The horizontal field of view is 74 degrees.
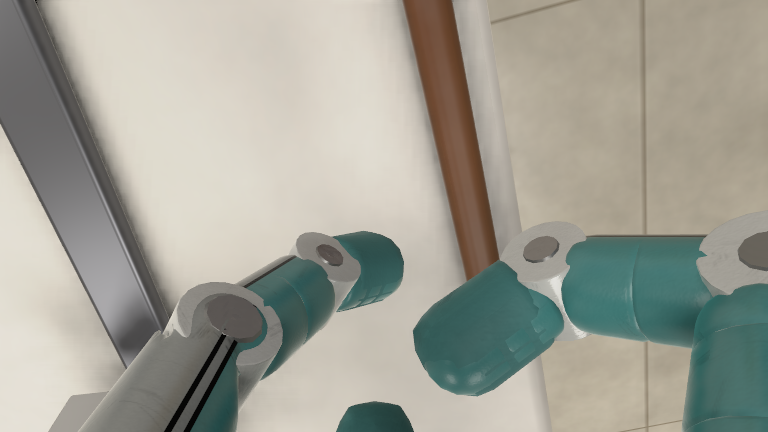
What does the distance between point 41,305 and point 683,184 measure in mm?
1160

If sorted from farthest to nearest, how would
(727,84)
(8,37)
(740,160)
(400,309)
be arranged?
1. (740,160)
2. (727,84)
3. (400,309)
4. (8,37)

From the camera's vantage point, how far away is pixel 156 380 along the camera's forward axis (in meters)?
0.07

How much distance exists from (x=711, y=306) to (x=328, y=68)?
129 millimetres

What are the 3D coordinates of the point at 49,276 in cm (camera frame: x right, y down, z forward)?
(-13.2, 2.4, 20.1)

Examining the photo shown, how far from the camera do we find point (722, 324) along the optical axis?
64mm

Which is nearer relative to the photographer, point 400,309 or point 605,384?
point 400,309

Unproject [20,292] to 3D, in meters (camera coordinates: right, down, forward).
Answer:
(-0.146, 0.031, 0.205)

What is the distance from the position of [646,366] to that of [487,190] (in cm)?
137.7

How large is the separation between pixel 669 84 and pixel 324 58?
1.00m

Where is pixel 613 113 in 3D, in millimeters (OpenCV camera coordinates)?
(446, -199, 990)

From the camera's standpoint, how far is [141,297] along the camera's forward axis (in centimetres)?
19.8

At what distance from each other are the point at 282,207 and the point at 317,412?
0.11 m

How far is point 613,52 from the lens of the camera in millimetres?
932

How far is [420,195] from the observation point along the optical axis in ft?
0.62

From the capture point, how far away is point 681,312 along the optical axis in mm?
73

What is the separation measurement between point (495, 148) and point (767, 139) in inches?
44.30

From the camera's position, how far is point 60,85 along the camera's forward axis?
6.23 inches

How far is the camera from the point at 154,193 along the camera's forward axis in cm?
18.5

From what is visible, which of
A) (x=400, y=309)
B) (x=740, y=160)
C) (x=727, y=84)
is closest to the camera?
(x=400, y=309)

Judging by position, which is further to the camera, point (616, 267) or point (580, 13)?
point (580, 13)

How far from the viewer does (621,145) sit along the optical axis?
1023 millimetres

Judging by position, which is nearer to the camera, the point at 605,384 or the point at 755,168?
the point at 755,168
